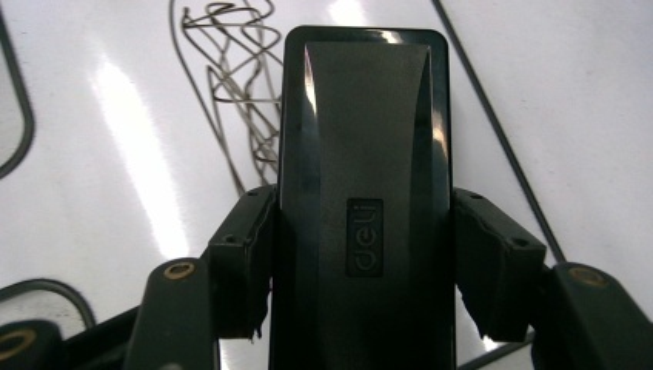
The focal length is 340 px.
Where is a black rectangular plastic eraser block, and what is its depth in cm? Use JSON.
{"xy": [364, 258], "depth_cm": 7.8}
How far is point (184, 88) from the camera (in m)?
0.125
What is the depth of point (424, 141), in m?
0.082
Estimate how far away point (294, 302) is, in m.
0.077
